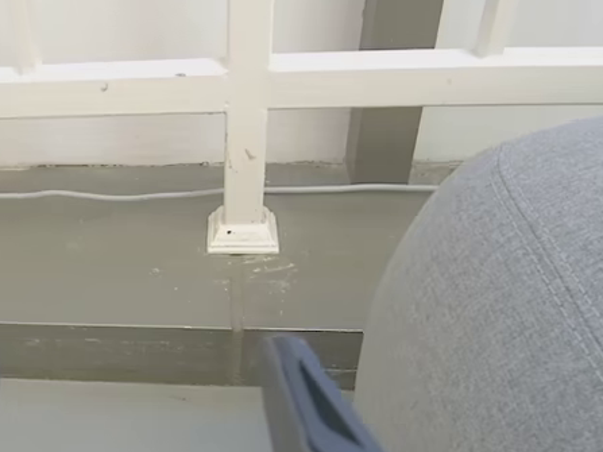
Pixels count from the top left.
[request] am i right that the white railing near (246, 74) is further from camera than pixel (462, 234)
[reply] Yes.
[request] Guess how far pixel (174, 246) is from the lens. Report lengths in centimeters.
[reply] I'd say 69.0 cm.
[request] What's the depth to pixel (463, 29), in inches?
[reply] Somewhere near 32.1 in.
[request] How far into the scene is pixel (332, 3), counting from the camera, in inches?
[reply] Roughly 33.0 in from the viewpoint.
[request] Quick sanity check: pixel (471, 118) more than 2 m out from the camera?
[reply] No.
